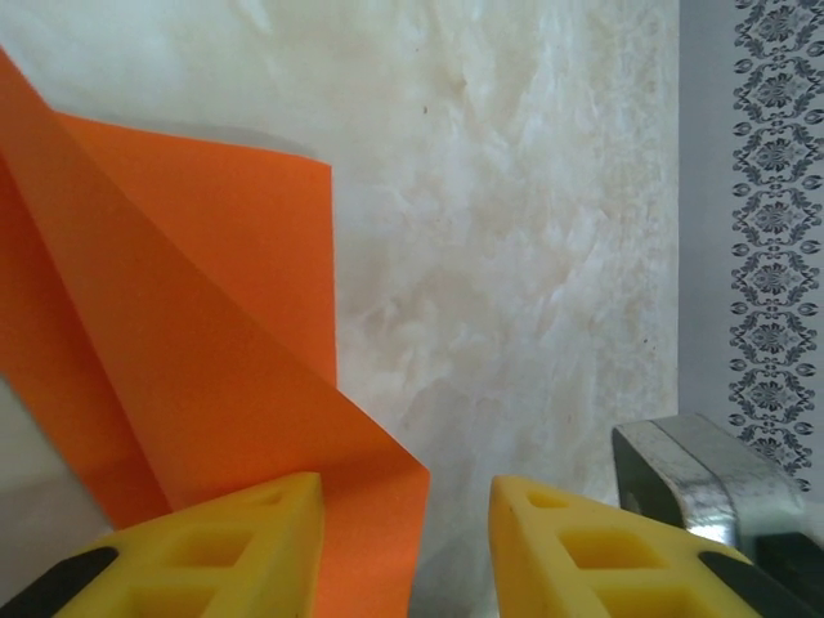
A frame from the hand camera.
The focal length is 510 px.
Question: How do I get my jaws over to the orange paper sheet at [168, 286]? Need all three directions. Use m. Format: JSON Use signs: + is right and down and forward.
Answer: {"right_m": -0.039, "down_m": -0.040, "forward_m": 0.005}

